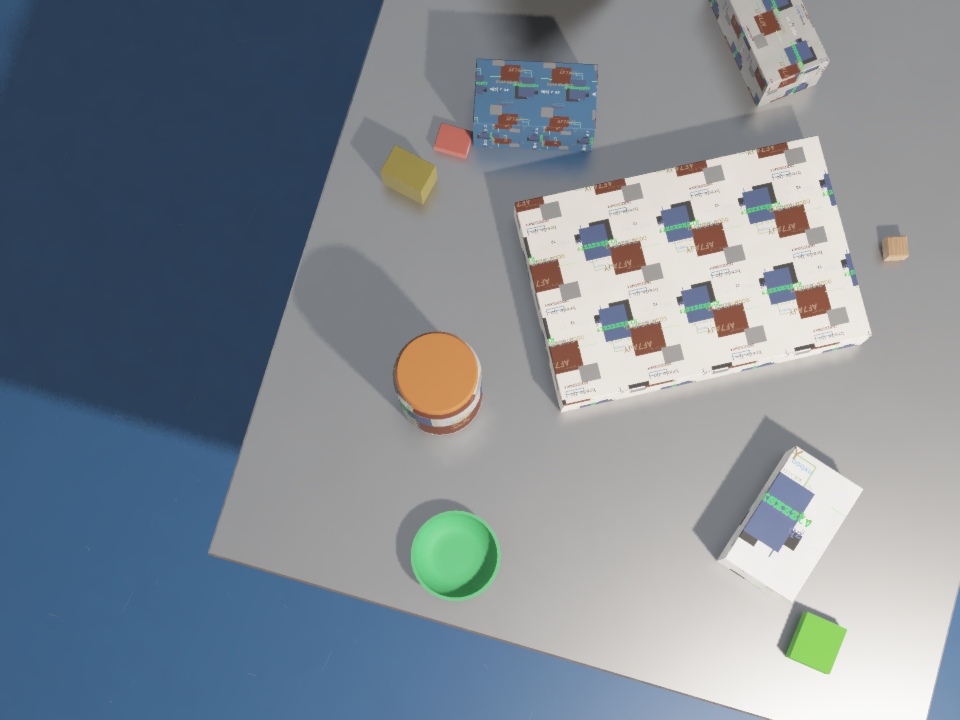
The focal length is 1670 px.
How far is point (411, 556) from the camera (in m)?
1.646
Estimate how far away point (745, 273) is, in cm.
166.1
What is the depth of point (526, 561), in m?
1.669
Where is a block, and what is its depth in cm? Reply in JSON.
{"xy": [453, 140], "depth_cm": 172.6}
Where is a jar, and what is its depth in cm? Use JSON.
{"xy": [438, 382], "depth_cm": 154.7}
